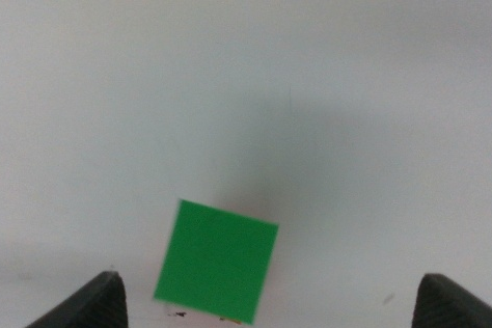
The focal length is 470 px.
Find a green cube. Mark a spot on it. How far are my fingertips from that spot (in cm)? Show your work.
Where the fingertips would meet: at (263, 315), depth ~ 11.9 cm
Green cube: at (218, 261), depth ~ 20.1 cm
Forward = object depth - fingertip depth = 20.1 - 11.9 = 8.2 cm
Right of the fingertips ~ -1.4 cm
Down from the fingertips ~ -0.1 cm
Straight-line distance = sqrt(forward**2 + right**2 + down**2) = sqrt(8.2**2 + (-1.4)**2 + (-0.1)**2) = 8.3 cm
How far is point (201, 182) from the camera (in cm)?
31.6
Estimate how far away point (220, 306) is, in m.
0.201
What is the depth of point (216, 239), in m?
0.201
